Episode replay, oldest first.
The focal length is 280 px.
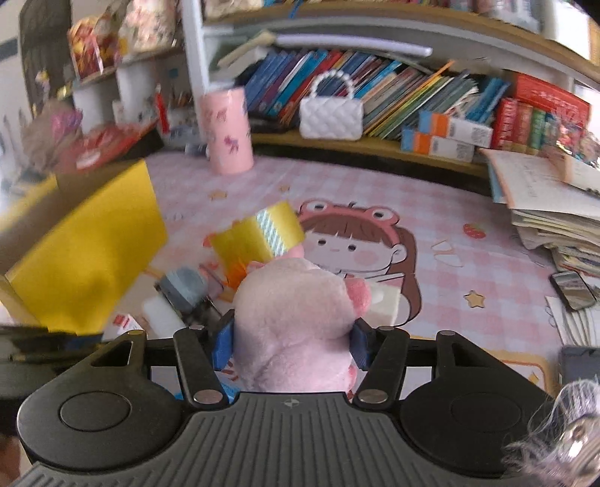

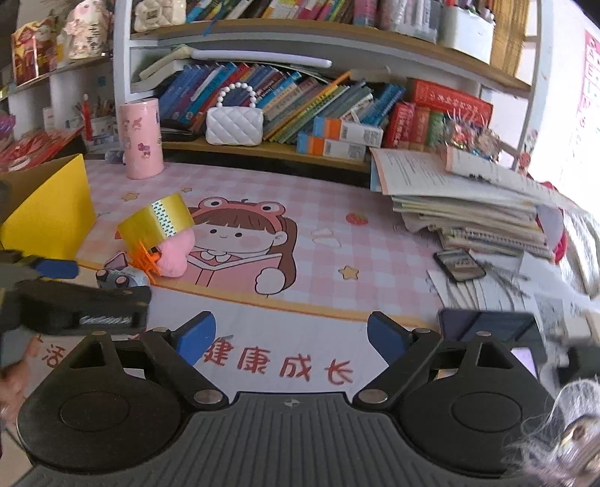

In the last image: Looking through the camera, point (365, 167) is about 55.1 centimeters away.
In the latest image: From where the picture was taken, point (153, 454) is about 3.5 centimeters away.
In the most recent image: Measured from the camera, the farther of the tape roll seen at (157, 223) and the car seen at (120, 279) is the tape roll.
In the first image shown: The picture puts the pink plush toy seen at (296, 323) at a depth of 11.3 centimeters.
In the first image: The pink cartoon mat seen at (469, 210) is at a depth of 38.1 centimeters.
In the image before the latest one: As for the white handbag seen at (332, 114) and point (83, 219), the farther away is the white handbag seen at (332, 114).
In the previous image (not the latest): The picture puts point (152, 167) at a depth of 60.4 centimeters.
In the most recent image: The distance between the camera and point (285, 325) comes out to 26.4 centimeters.
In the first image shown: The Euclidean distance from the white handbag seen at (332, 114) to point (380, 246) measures 30.5 centimeters.
